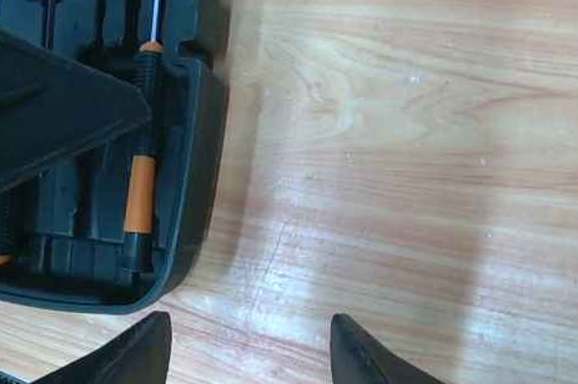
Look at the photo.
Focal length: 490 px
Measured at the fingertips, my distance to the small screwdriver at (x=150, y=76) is 11.5 centimetres.
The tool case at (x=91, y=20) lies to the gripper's left.
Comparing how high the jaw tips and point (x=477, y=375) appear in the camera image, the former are higher.
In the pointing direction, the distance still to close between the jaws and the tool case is 13.6 centimetres.
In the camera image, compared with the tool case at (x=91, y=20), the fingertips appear lower.
